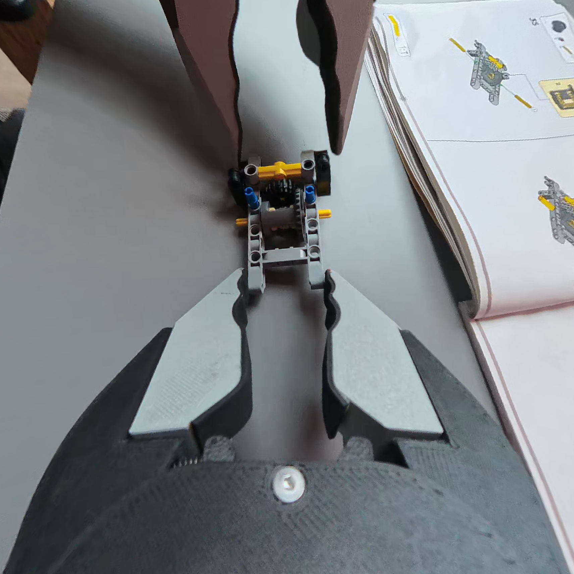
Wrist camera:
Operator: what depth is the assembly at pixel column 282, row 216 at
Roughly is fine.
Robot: roughly 0.15 meters
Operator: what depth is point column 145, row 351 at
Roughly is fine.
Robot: roughly 0.08 meters
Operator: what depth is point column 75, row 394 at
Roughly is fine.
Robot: roughly 0.13 meters
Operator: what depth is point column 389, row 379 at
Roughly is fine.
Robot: roughly 0.07 meters
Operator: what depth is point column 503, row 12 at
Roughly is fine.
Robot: roughly 0.25 meters
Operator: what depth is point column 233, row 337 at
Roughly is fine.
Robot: roughly 0.09 meters
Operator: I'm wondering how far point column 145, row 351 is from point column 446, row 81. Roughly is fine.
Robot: roughly 0.27 meters
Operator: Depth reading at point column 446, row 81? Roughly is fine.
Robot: roughly 0.21 meters
